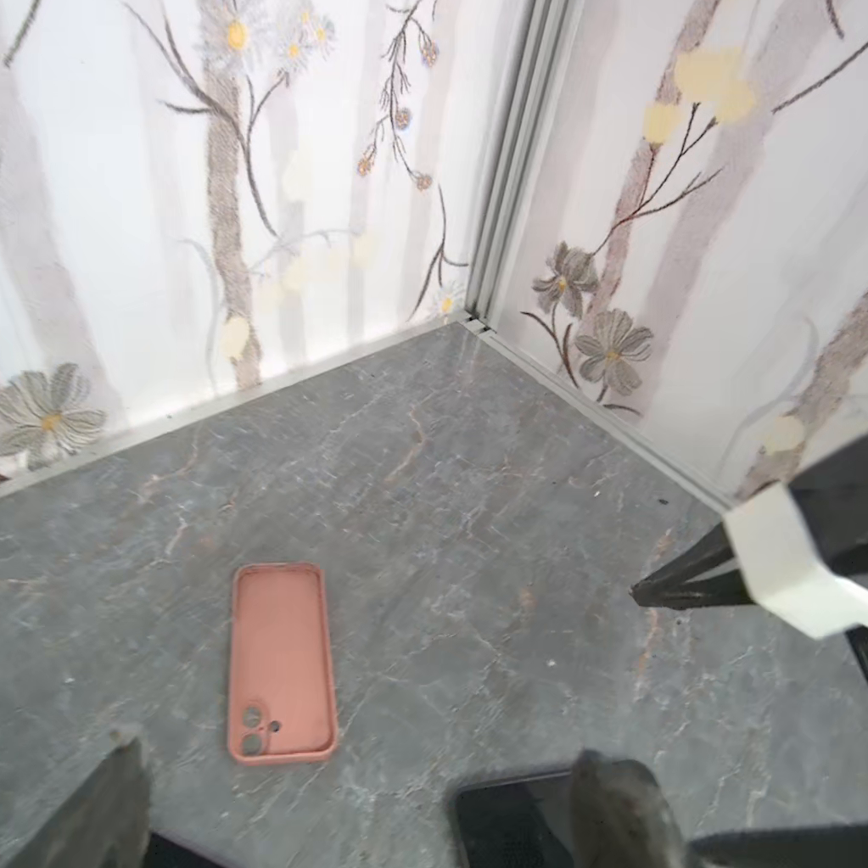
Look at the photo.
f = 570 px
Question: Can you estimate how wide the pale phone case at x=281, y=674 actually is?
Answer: About 0.076 m

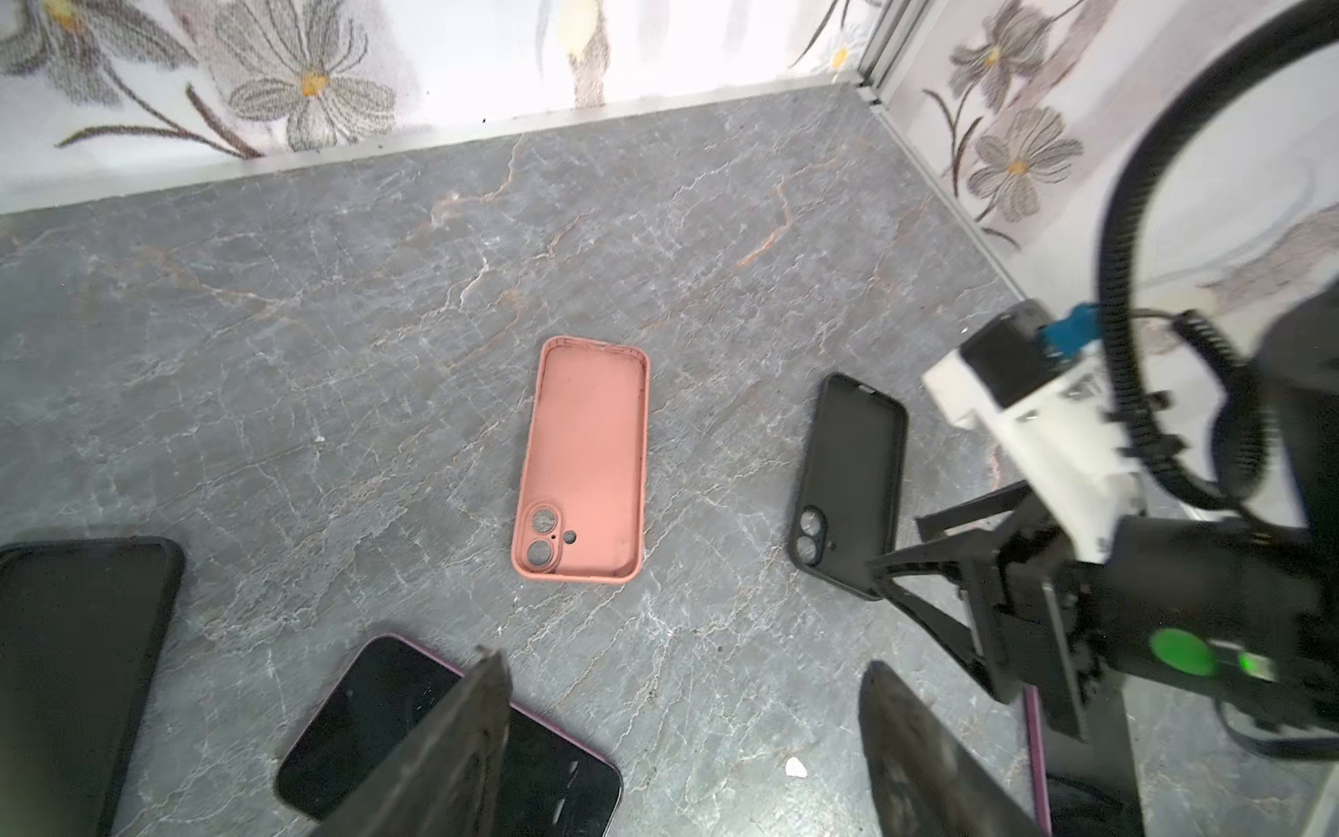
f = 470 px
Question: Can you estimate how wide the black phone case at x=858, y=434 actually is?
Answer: About 0.076 m

